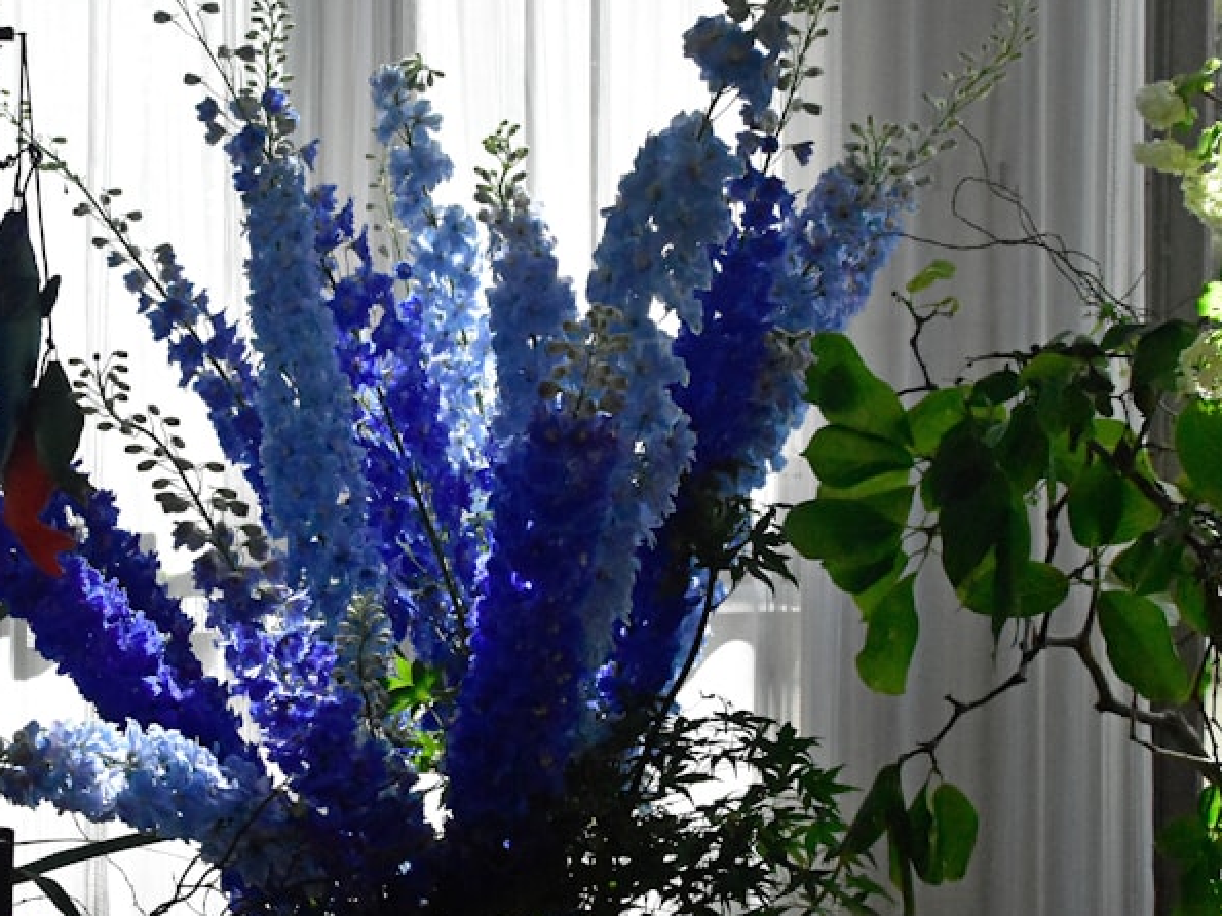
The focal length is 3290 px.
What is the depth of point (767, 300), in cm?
294.2
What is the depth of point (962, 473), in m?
2.90
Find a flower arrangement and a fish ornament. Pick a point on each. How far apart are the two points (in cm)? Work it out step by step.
Flower arrangement: pixel (442, 530), depth: about 307.3 cm
Fish ornament: pixel (25, 401), depth: about 293.8 cm
Offset in the image plane: about 39.2 cm
Depth offset = 307.3 - 293.8 = 13.5 cm
Total distance = sqrt(offset in the image plane^2 + depth offset^2) = sqrt(39.2^2 + 13.5^2) = 41.5 cm
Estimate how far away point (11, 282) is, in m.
2.95
